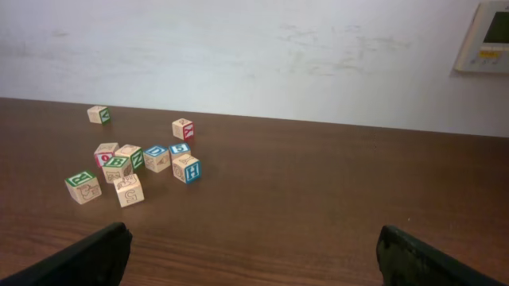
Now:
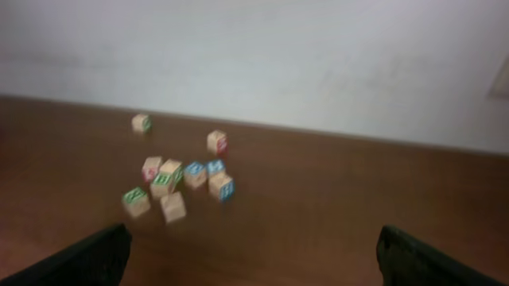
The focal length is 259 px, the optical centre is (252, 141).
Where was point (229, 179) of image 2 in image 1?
[195, 160]
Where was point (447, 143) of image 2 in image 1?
[417, 126]
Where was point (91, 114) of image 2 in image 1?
[40, 109]
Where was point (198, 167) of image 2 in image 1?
[160, 150]
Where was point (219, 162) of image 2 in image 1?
[184, 145]
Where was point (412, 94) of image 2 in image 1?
[381, 76]
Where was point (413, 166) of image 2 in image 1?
[387, 146]
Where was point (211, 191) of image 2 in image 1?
[175, 174]
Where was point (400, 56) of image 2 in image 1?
[367, 36]
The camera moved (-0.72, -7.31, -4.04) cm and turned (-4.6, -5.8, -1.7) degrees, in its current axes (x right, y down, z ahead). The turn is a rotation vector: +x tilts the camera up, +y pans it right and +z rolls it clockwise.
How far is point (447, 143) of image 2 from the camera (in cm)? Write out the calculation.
Match in image 1: (417, 126)
Lens distortion: small
Without the rotation = (417, 126) rotated by (4.6, 5.8, 1.7) degrees = (459, 109)
Shift in y = 109 - 143 = -34 px
Pixels from centre = 109 - 141 = -32 px
Depth = (focal length · move down - pixels from centre · move ahead) / shift = (259 · (-7.31) - (-32) · (-4.04)) / (-34) = (-1893.29 - 129.28) / (-34) = -2022.57 / (-34) = 59.5 cm
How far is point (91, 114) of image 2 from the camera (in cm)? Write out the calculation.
Match in image 1: (40, 109)
Lens distortion: small
Without the rotation = (40, 109) rotated by (4.6, 5.8, 1.7) degrees = (79, 85)
Shift in y = 85 - 114 = -29 px
Pixels from centre = 85 - 141 = -56 px
Depth = (focal length · move down - pixels from centre · move ahead) / shift = (259 · (-7.31) - (-56) · (-4.04)) / (-29) = (-1893.29 - 226.24) / (-29) = -2119.53 / (-29) = 73.1 cm
